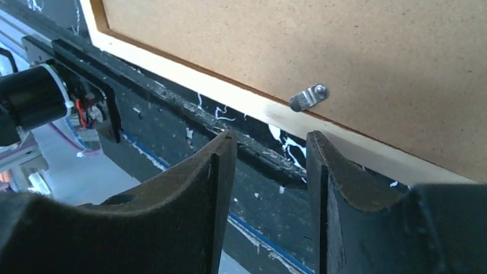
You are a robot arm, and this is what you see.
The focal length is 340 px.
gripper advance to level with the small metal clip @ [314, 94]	1.4 cm
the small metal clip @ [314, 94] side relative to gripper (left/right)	right
